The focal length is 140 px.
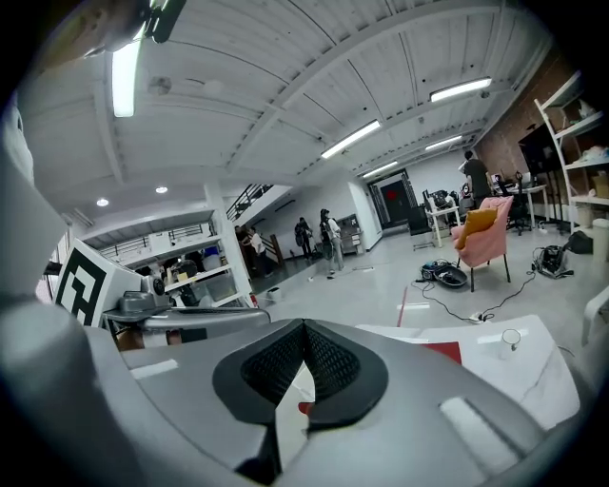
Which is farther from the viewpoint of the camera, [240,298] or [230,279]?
[240,298]

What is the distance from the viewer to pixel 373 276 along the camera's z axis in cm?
240.7

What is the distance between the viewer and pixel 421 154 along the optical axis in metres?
3.57

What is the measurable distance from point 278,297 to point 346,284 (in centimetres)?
130.2

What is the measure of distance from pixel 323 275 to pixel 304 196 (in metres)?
3.06

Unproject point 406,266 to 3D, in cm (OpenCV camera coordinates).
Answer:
(182.9, 35.1, 224.2)

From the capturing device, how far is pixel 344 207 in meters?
4.43

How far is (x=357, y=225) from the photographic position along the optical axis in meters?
4.31

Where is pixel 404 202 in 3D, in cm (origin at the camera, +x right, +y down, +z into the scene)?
(395.5, -177.6, 485.2)

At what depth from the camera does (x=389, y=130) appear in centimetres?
255.1

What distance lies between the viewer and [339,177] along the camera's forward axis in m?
4.30

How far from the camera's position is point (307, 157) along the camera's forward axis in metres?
3.07

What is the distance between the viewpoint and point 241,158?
2.06 metres

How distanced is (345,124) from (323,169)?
1903 millimetres

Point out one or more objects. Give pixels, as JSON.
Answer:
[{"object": "red book", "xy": [445, 350]}]

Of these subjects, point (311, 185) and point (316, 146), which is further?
point (311, 185)

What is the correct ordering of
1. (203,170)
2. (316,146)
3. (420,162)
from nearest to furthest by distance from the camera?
(203,170)
(316,146)
(420,162)

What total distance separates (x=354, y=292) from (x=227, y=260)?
1.97 meters
